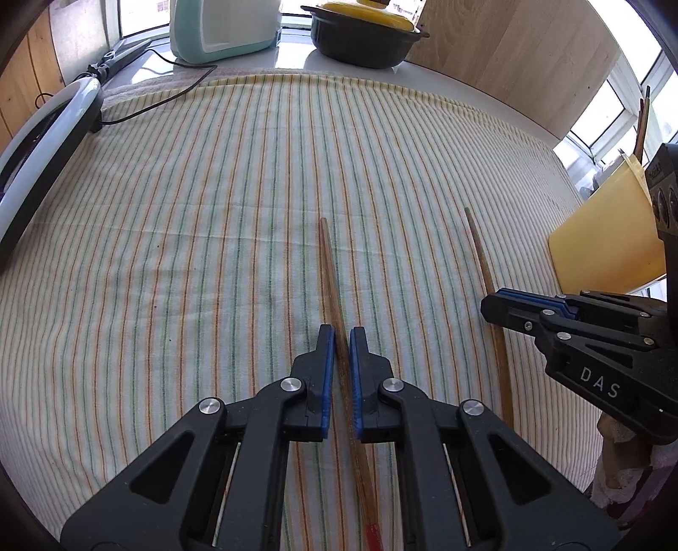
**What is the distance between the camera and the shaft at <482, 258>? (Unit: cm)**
about 17.4 cm

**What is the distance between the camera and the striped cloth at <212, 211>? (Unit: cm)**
about 14.0 cm

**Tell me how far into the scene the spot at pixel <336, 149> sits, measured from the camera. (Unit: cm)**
about 18.5 cm

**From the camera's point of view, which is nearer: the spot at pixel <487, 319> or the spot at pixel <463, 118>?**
the spot at pixel <487, 319>

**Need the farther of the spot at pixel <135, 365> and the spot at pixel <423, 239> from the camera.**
the spot at pixel <423, 239>

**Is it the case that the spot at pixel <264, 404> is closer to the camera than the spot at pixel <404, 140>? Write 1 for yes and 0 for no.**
1

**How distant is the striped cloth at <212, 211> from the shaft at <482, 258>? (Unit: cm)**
about 18.7 cm

